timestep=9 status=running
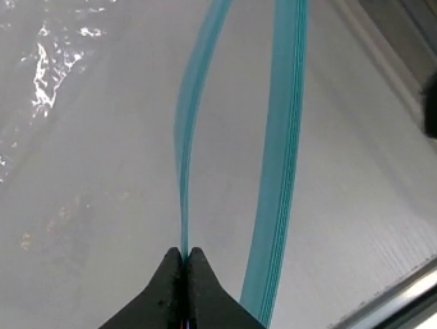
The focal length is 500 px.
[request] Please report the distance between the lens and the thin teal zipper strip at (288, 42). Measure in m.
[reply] ~0.319m
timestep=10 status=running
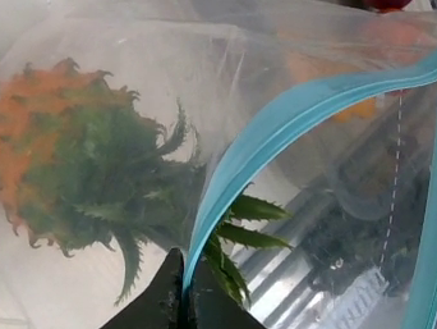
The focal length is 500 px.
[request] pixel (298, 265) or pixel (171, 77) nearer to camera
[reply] pixel (171, 77)
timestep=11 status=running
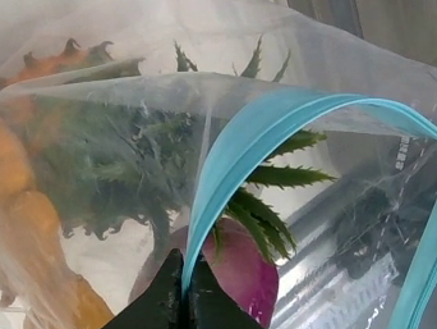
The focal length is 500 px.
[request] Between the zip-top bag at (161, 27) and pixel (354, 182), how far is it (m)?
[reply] ~0.256m
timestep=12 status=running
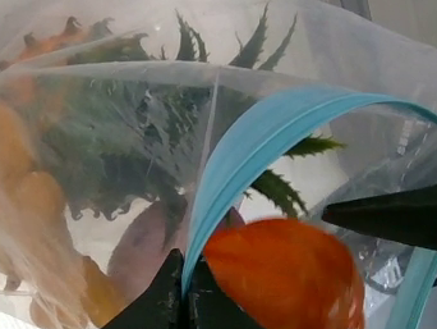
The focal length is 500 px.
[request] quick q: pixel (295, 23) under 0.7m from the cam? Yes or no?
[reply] yes
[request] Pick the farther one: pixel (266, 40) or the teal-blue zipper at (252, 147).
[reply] pixel (266, 40)
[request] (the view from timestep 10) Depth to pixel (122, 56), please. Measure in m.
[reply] ~0.373m
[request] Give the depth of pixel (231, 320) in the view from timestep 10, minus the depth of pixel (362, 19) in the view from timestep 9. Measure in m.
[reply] -0.230m
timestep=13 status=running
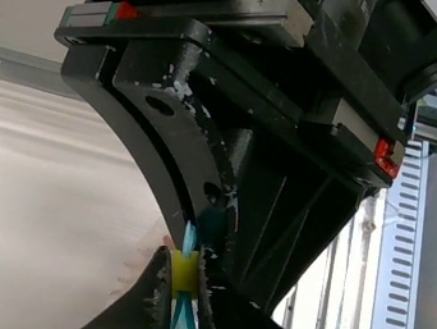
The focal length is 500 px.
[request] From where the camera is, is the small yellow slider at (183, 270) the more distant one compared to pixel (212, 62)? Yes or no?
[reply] yes
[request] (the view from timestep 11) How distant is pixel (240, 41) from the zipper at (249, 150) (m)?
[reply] ~0.288m
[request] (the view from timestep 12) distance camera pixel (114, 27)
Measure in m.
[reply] ~0.341m
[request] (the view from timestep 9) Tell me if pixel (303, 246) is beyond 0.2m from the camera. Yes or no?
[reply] yes
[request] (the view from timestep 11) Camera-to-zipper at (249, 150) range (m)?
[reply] ~0.131m
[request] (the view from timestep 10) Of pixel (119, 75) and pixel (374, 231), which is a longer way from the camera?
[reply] pixel (374, 231)
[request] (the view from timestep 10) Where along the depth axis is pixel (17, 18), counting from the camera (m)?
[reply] ~0.333m
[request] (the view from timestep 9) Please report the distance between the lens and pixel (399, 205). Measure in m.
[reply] ~0.315m
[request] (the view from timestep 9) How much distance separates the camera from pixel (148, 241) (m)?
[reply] ~0.308m
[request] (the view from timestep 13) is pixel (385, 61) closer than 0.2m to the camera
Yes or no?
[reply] no
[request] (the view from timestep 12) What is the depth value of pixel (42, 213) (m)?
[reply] ~0.265m
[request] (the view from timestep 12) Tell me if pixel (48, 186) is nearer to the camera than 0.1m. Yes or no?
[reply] no
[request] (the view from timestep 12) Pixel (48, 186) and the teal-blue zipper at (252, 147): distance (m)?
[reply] ~0.171m
